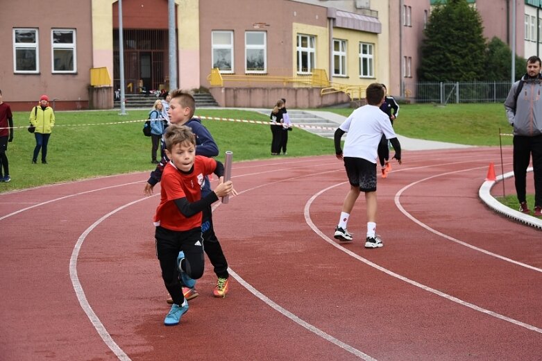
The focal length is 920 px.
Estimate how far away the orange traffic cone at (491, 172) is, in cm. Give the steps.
Edges: (490, 162), (490, 180)
Real size ≈ 38.2 cm
Size in the image = 180 − 162 = 18 px
Distance = focal length × real size ÷ size in the image = 920 × 38.2 ÷ 18 = 1952.4 cm
